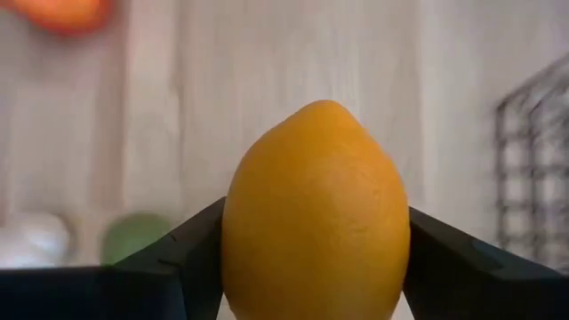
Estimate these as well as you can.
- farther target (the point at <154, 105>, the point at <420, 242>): The point at <154, 105>
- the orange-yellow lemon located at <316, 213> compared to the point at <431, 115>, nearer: The orange-yellow lemon located at <316, 213>
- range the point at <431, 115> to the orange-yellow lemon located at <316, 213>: 19.6 centimeters
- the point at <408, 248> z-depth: 8.1 centimeters
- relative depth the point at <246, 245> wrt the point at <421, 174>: -14.8 centimeters
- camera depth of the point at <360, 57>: 22.8 centimeters
